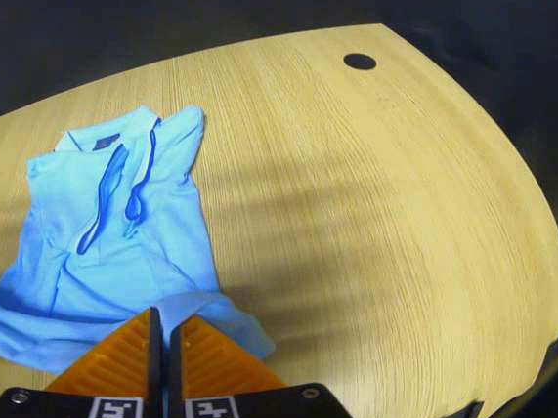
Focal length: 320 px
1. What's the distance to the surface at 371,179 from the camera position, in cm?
Depth: 32.3 cm.
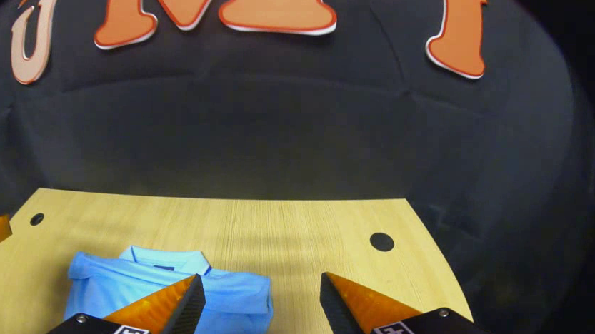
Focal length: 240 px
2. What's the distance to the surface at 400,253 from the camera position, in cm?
Depth: 37.2 cm.
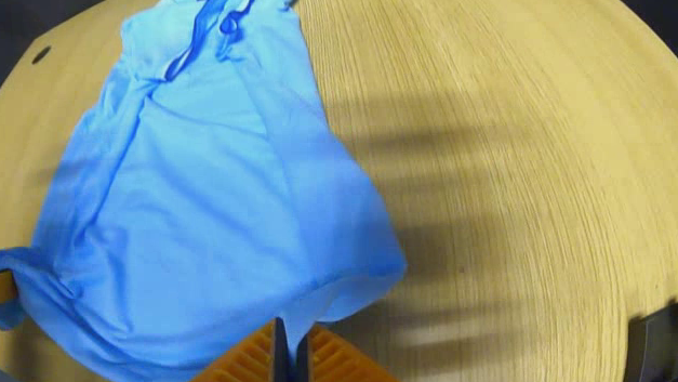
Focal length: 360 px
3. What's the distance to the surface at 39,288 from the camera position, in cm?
Depth: 17.9 cm.
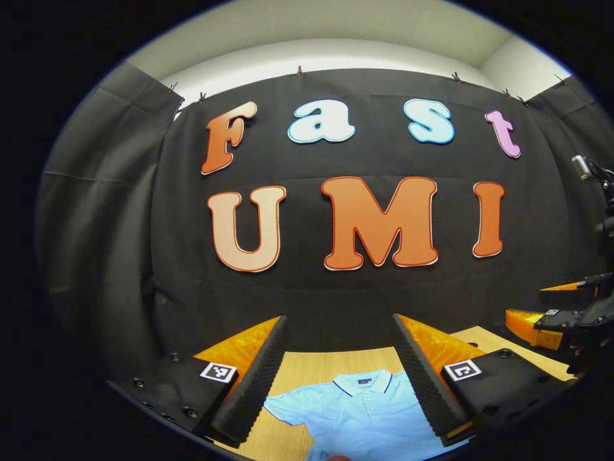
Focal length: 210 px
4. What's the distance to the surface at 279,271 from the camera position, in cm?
Depth: 64.8 cm.
